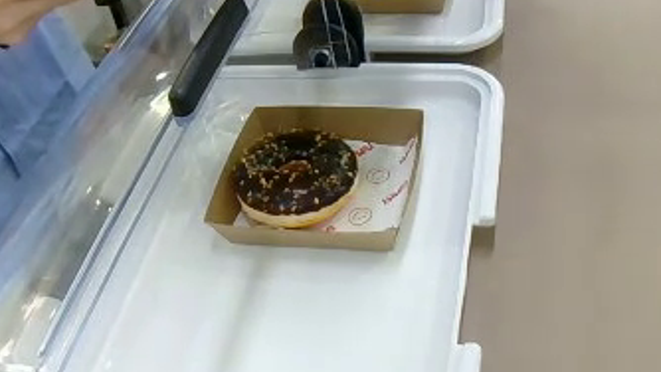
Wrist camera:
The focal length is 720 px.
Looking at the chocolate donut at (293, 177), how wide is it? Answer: 0.090 metres
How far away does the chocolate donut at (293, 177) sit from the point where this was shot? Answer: 0.524 metres
